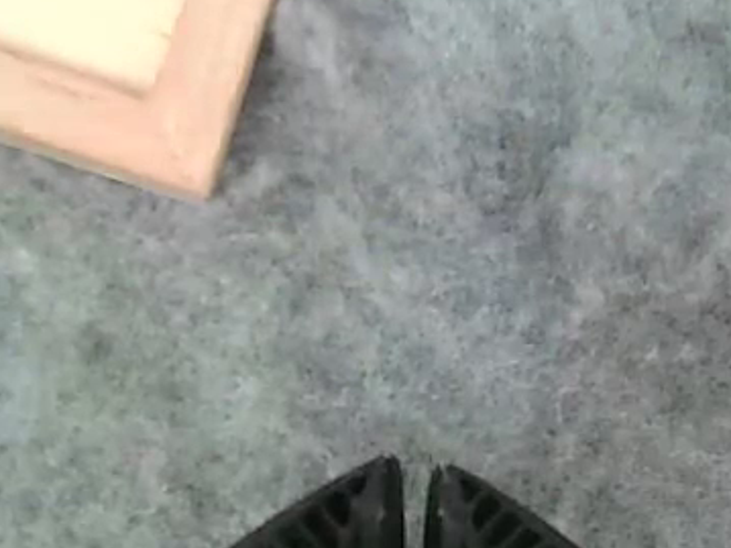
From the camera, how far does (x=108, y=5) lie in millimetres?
131

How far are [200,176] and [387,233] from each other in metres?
0.028

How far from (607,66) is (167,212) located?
0.234 feet

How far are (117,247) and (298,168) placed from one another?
0.028m

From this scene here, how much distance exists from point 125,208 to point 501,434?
0.064 meters

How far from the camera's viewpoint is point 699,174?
0.481 feet

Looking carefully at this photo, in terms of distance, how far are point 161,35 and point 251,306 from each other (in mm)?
39

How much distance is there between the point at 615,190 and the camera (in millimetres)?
144

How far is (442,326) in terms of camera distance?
138 millimetres

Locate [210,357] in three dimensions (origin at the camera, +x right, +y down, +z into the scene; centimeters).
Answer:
(-2.2, 1.2, 13.3)

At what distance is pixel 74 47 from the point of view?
12.9cm

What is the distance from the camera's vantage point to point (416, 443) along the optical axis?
13.6 centimetres

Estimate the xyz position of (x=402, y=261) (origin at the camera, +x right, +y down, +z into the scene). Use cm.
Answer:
(0.5, -0.2, 13.8)

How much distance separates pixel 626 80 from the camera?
146 millimetres

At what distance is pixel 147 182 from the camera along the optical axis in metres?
0.131

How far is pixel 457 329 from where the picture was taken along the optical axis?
0.455ft

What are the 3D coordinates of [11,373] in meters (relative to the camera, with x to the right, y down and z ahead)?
(-0.048, 0.014, 0.129)

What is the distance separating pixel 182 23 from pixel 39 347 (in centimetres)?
4.8
